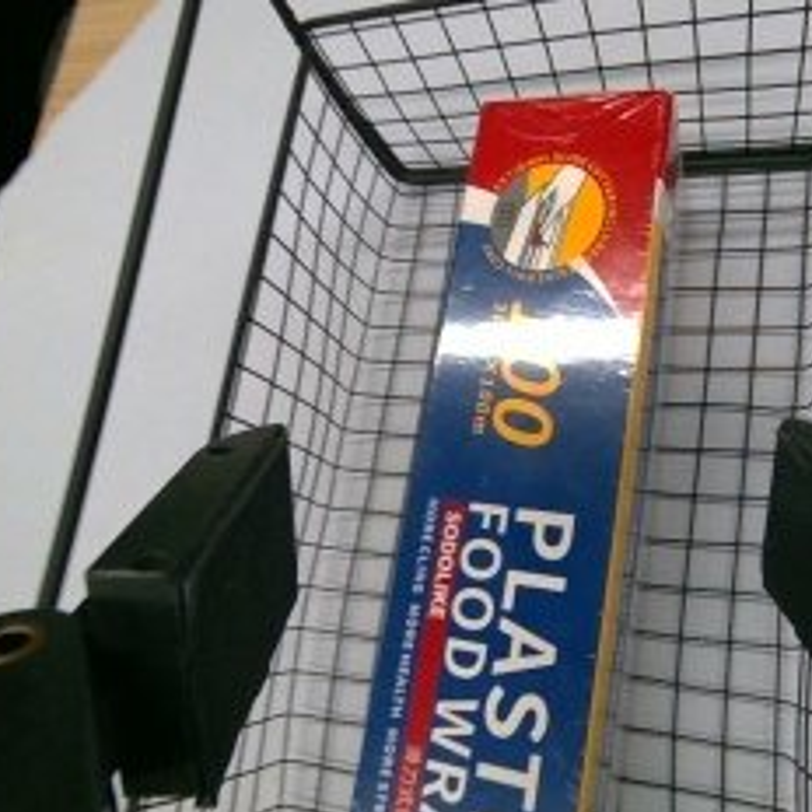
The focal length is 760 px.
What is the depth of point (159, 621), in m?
0.064
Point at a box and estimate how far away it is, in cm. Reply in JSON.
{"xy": [481, 743], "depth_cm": 16.3}
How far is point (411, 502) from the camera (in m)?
0.184
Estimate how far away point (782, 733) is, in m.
0.196
